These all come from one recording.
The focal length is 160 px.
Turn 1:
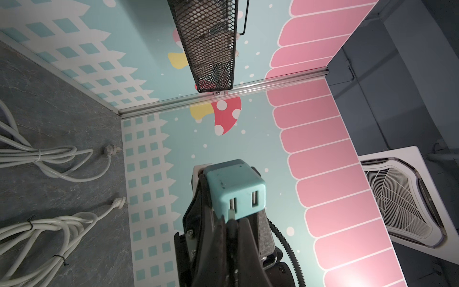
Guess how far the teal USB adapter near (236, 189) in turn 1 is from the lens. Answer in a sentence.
I'd estimate 4.6 inches.
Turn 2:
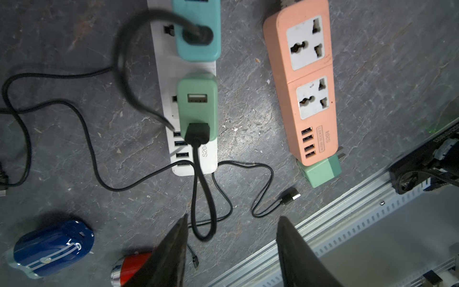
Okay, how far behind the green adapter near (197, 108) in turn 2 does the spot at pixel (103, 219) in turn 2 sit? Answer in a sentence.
It's 4.0 inches deeper.
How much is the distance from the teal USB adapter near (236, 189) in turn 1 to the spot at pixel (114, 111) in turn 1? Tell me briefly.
Roughly 27.7 inches in a straight line.
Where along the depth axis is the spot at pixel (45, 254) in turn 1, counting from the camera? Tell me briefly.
Around 11.3 inches.
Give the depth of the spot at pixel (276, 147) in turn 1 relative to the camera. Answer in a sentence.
It's roughly 27.1 inches from the lens.
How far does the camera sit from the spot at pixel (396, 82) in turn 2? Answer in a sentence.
It's 8.3 inches away.
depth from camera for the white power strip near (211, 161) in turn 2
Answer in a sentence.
The white power strip near (211, 161) in turn 2 sits about 6.7 inches away.
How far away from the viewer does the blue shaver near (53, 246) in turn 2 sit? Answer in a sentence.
It's 7.1 inches away.
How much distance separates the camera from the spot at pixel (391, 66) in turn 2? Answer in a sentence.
It's about 7.9 inches away.
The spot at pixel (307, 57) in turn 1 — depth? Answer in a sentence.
It's 26.5 inches away.
